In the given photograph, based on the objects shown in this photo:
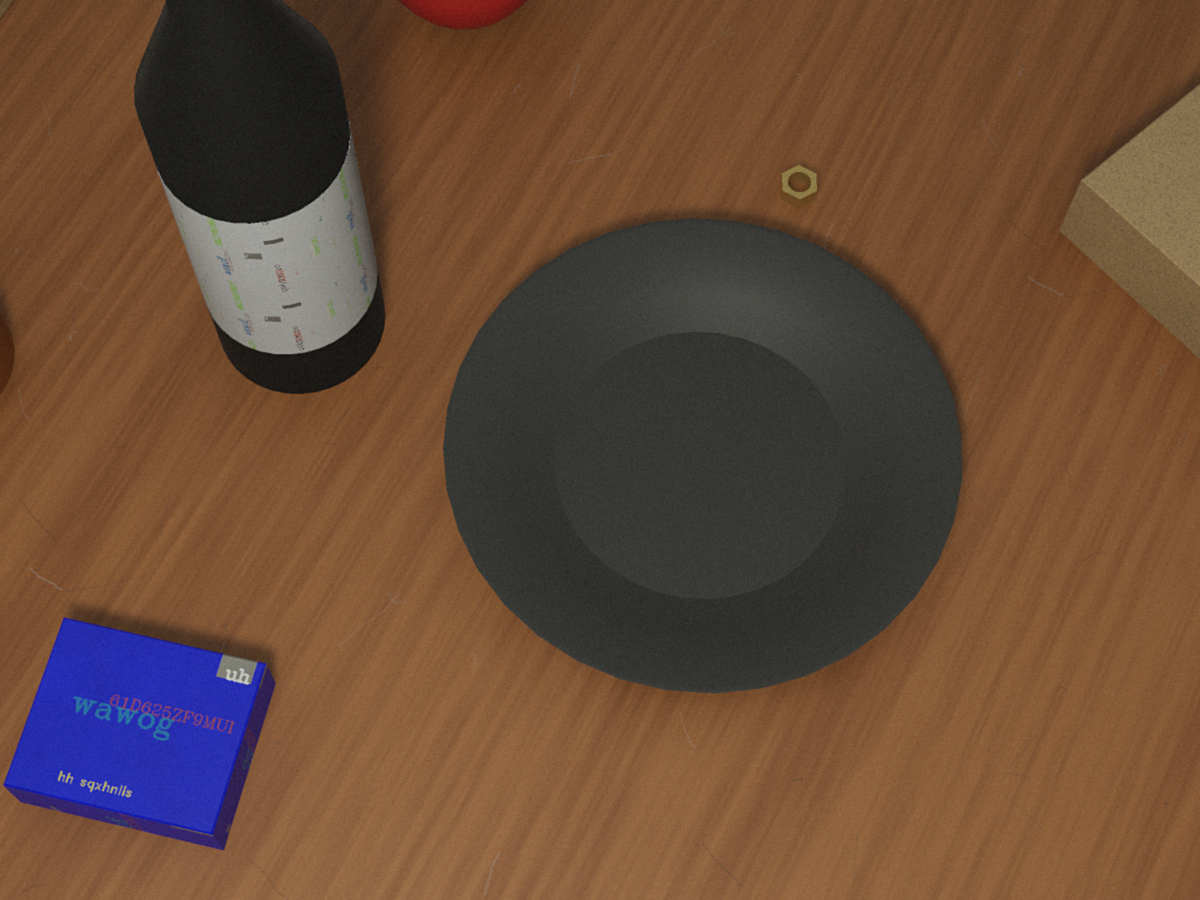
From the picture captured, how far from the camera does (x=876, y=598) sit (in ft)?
2.755

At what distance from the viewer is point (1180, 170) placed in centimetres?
89.3

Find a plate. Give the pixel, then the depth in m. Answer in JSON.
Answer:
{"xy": [702, 455], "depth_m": 0.882}

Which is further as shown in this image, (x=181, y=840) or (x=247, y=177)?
(x=181, y=840)

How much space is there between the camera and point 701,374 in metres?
0.898

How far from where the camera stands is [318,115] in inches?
28.79

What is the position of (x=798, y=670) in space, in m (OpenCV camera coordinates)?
(0.081, 0.090, 0.822)

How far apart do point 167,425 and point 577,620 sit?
0.207m

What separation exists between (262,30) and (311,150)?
0.054 meters

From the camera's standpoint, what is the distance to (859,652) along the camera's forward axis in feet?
2.790

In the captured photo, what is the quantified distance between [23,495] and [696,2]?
39.8 centimetres

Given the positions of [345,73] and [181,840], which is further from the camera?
[345,73]

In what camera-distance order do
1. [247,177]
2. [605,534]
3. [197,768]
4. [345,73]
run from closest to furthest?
[247,177]
[197,768]
[605,534]
[345,73]

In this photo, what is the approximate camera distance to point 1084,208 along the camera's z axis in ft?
2.967

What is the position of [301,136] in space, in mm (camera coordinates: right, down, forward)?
(-108, -114, 729)

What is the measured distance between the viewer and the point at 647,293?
0.907 metres

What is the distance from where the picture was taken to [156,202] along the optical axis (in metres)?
0.937

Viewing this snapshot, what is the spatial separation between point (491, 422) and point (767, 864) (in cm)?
22.2
